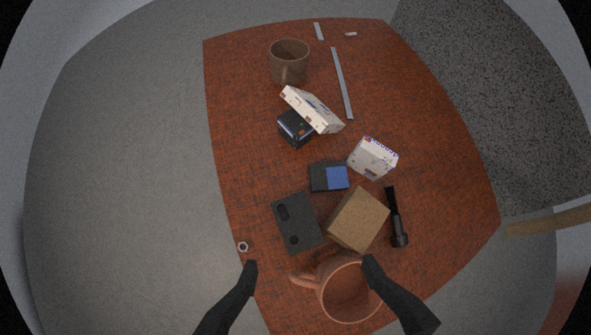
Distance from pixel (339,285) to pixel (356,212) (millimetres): 128
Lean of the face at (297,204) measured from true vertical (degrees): 90
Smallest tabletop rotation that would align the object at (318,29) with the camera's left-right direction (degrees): 85
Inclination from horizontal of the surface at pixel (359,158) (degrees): 90
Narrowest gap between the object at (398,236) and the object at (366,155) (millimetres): 20
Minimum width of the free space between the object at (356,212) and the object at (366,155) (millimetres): 44
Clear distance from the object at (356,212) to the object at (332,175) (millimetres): 5
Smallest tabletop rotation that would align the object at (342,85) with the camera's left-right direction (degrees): 87
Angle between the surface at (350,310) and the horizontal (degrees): 89
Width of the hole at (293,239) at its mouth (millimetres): 12
